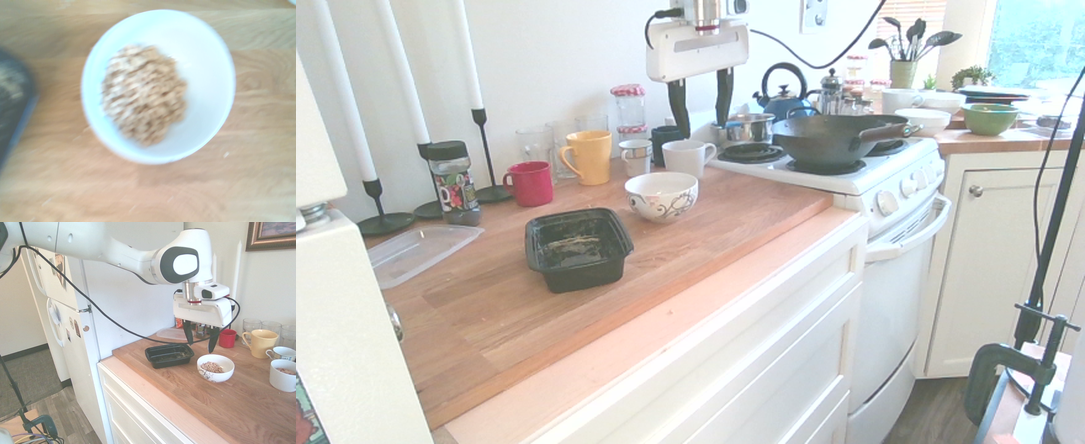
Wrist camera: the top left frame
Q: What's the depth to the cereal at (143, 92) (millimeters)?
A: 318 mm.
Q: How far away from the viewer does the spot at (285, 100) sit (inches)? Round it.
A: 13 in.
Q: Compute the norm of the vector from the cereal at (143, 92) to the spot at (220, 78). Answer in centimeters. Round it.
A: 9 cm.
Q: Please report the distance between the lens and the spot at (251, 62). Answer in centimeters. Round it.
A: 34 cm.
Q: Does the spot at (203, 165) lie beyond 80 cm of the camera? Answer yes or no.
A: No.
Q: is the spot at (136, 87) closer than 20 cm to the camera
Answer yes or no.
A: No.
